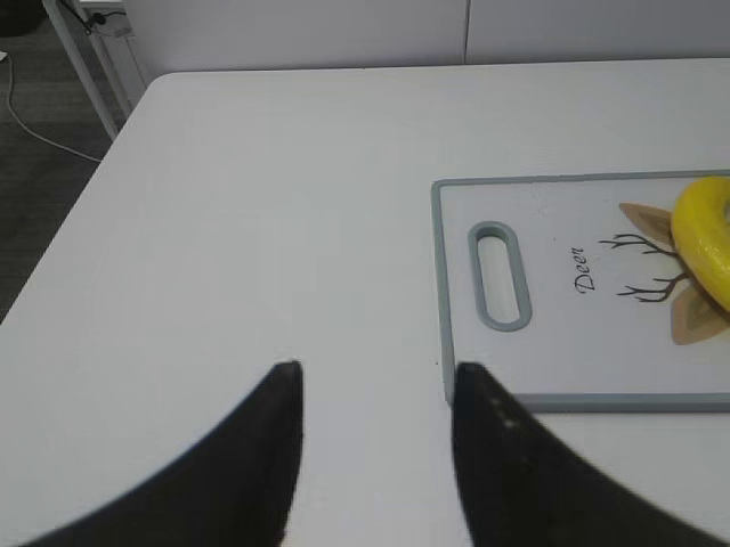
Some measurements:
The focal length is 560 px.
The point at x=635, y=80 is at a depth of 61.9 cm.
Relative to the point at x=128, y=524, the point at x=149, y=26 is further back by 59.7 cm.
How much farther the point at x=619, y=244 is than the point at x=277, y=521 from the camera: 35.9 cm.
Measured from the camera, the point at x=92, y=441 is 37.8 cm away.
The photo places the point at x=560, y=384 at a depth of 37.9 cm.
